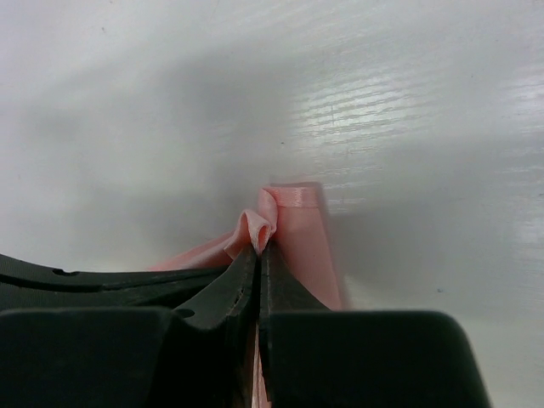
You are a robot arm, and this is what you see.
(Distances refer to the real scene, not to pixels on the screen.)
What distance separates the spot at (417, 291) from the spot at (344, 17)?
around 107 mm
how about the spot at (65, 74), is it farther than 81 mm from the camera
yes
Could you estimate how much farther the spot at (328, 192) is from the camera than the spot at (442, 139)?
around 24 mm
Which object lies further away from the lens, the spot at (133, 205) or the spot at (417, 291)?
the spot at (133, 205)
